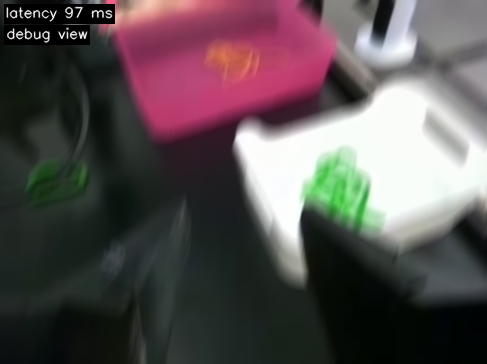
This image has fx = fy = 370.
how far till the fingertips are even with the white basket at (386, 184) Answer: Around 9.6 in
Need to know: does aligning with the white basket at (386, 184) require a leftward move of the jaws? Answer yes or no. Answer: No
